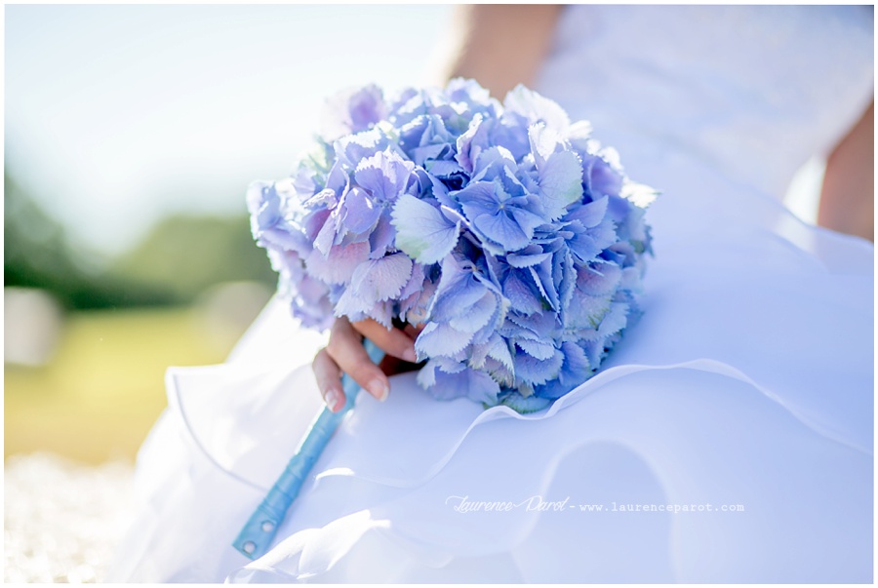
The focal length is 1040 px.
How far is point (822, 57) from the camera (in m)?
0.749
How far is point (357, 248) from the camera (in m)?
0.519
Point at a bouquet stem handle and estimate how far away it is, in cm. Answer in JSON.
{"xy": [297, 472], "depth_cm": 57.1}
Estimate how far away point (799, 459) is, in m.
0.475
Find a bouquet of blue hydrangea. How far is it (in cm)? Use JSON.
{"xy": [457, 247], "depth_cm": 50.6}
